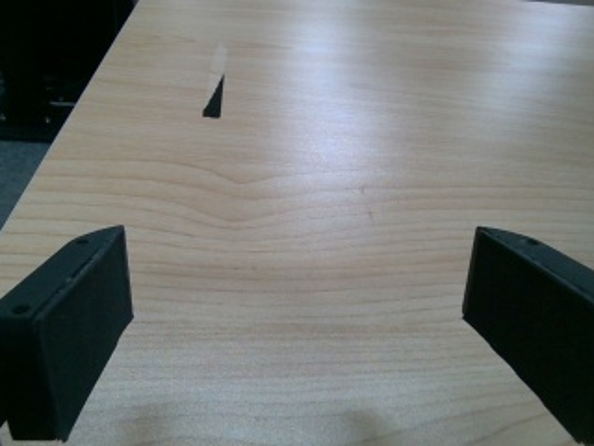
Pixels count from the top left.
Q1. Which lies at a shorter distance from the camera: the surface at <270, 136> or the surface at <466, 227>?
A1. The surface at <466, 227>.

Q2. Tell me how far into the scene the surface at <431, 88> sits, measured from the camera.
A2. About 285 mm.

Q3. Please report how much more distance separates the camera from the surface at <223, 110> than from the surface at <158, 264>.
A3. About 81 mm.

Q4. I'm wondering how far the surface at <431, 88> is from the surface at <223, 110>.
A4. About 148 mm.

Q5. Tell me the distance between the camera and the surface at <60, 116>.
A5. About 1247 mm.

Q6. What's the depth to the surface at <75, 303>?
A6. About 66 mm.

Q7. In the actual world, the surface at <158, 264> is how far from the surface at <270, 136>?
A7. About 100 mm.

